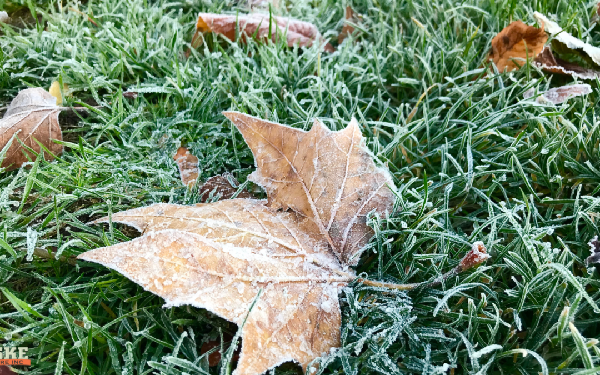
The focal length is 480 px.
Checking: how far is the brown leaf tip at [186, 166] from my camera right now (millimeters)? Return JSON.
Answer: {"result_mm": 329}
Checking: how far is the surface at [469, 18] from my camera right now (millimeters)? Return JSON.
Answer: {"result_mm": 409}
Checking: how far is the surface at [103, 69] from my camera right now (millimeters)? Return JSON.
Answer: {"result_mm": 369}
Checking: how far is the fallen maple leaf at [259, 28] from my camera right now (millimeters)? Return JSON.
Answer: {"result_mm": 413}
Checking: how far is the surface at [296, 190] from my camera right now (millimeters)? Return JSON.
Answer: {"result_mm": 276}
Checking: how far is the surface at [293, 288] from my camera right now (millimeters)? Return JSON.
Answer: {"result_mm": 242}
